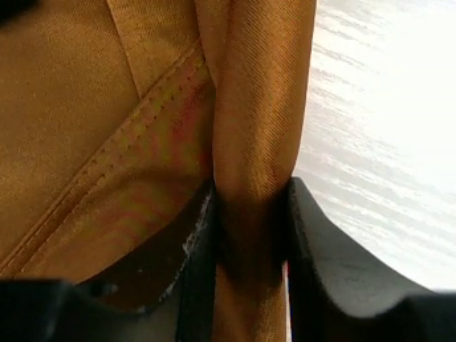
> For the next grasp on the cloth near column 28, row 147, shift left or shift right? Answer in JSON.
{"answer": "left"}
> how far forward along the gripper's pointing direction is the cloth relative to the finger tips
Report lengths in cm. Answer in JSON.
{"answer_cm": 1.0}
